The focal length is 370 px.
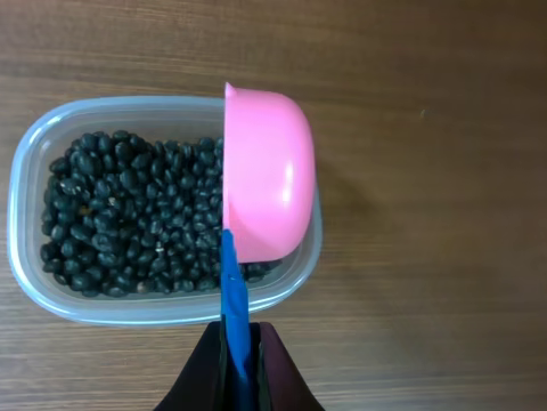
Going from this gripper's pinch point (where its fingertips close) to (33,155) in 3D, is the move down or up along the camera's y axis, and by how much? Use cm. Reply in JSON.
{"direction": "up", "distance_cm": 6.0}

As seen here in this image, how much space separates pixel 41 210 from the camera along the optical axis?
0.183m

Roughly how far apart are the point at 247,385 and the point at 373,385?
0.235 metres

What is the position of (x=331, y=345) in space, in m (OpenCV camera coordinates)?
(0.041, 0.101, 0.271)

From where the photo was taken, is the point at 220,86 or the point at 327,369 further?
the point at 220,86

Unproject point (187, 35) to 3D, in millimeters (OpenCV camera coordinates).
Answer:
(-70, -138, 294)

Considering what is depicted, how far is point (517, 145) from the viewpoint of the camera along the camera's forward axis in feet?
1.193

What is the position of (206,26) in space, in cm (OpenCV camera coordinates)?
(-5.6, -14.8, 30.1)

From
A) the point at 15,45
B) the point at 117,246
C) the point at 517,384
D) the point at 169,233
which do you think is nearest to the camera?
the point at 117,246

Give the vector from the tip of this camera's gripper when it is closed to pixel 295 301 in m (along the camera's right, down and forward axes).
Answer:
(0.024, 0.035, 0.176)

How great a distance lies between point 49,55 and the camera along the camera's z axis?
0.853ft

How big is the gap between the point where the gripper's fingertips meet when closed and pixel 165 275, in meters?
0.133

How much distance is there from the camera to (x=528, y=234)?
342 mm

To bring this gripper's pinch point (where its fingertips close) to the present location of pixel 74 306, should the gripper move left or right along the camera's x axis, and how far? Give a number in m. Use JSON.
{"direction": "left", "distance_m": 0.085}

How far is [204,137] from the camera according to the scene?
0.228m

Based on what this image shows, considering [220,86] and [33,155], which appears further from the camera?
[220,86]

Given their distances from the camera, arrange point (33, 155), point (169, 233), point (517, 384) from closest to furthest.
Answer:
point (33, 155) → point (169, 233) → point (517, 384)

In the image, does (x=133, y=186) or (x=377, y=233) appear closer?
(x=133, y=186)

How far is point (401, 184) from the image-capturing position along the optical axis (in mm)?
318

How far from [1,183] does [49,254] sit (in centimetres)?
9.6

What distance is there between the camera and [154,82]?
27.8 cm

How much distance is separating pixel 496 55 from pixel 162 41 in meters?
0.324

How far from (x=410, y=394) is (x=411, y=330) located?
45mm

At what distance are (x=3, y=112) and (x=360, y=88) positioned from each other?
0.281 meters

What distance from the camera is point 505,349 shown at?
1.016 ft

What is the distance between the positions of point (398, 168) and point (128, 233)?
0.225m

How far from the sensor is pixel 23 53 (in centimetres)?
25.5
